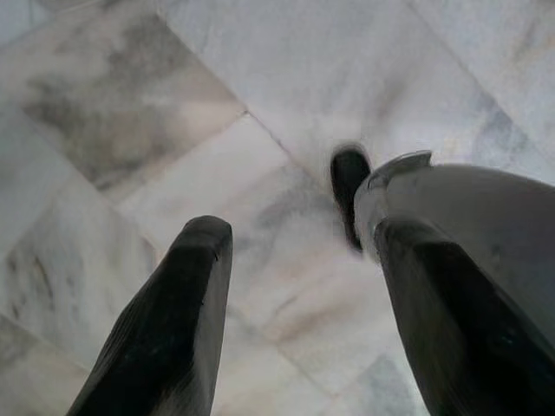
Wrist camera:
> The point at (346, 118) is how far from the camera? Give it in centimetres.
60.0 centimetres.
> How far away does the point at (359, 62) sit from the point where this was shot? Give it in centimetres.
58.6 centimetres.
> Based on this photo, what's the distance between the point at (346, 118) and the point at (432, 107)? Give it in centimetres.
14.3 centimetres.
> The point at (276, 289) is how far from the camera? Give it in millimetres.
656 millimetres.
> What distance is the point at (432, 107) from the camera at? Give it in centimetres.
59.1 centimetres.
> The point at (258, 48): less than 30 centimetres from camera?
No.
